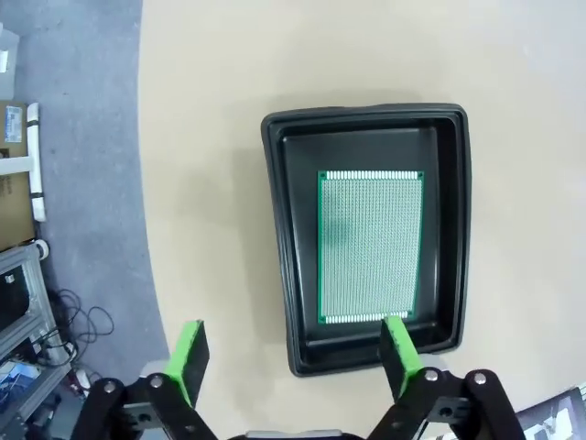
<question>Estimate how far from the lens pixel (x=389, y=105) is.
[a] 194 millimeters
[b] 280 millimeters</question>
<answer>a</answer>
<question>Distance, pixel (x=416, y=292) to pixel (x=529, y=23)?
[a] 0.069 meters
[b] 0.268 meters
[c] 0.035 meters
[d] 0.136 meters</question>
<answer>b</answer>
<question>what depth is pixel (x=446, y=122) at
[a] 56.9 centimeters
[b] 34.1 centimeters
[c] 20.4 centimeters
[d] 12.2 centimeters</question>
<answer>c</answer>
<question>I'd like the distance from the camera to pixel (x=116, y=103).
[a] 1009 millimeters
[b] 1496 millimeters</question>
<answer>a</answer>
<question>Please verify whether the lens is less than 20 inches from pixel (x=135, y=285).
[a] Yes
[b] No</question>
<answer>b</answer>
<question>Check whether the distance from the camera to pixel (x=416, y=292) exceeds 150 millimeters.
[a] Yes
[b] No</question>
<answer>a</answer>
